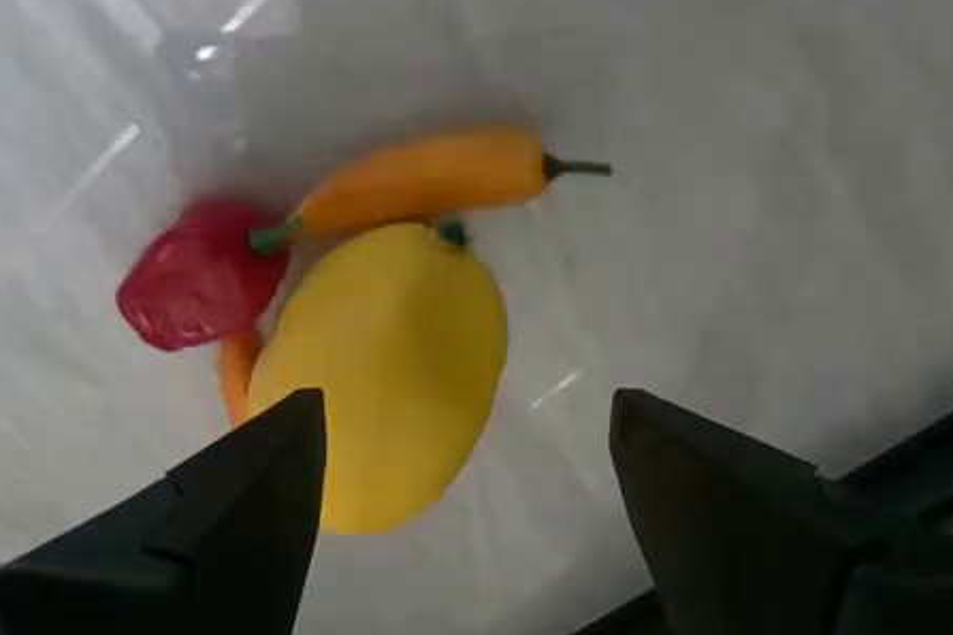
Reading the picture upward from its lower edge, which comes last, the yellow fruit at (372,367) or the red berry?
A: the red berry
B: the yellow fruit
A: the red berry
If the screen darkens row by row starting at the bottom, which of the yellow fruit at (372,367) or the red berry goes dark first?
A: the red berry
B: the yellow fruit
B: the yellow fruit
Looking from the camera, where would a wedge on the yellow fruit at (372,367) stop it from drifting sideways into the red berry, left or right?
A: left
B: right
A: left
To bring the red berry into the middle of the view after focusing on the yellow fruit at (372,367), should I tell the operator to pan left or right?
A: left
B: right
A: left
